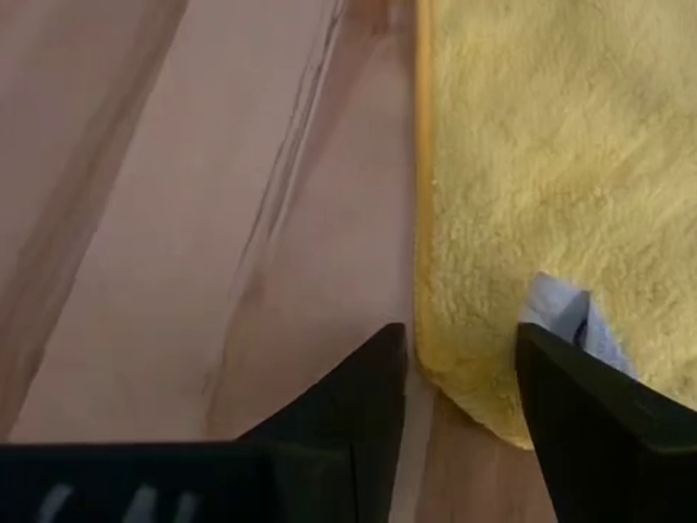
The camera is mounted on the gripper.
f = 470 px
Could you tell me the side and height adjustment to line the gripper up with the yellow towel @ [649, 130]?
right: 5.4 centimetres, up: 4.5 centimetres
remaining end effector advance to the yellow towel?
3.7 centimetres
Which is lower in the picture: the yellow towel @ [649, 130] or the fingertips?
the fingertips
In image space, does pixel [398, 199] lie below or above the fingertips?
above
